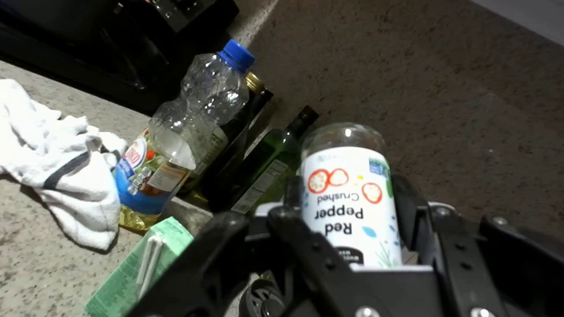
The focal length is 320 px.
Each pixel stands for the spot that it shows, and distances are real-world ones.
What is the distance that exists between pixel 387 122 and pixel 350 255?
511mm

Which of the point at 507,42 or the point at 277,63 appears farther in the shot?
the point at 277,63

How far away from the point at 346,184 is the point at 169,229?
8.63 inches

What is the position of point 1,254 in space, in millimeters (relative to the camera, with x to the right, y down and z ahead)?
(-258, 87, 295)

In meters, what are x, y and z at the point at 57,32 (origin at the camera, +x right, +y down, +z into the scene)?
(-0.431, -0.242, 0.617)

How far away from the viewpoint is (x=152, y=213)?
44.8cm

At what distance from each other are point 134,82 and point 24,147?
0.403 meters

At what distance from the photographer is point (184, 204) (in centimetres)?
60.1

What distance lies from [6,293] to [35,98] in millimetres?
372

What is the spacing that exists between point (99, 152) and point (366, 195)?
441mm

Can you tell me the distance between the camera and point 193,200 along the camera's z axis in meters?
0.636

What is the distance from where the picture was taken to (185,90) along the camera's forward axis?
419 mm

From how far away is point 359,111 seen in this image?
62.7 cm

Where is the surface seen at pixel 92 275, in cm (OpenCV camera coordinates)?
(-20.5, 12.5, 34.6)

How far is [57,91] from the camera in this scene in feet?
1.944

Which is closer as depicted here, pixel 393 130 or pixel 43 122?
pixel 43 122

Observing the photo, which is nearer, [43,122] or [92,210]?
[92,210]

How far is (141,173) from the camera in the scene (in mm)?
413

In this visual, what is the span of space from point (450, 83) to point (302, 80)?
28.9 centimetres

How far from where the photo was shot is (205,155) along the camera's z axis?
1.458ft

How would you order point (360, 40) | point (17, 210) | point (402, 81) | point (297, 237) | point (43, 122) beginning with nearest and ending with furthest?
point (297, 237) < point (17, 210) < point (43, 122) < point (402, 81) < point (360, 40)

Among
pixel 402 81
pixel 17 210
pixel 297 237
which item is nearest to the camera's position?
pixel 297 237

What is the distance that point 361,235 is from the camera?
129mm
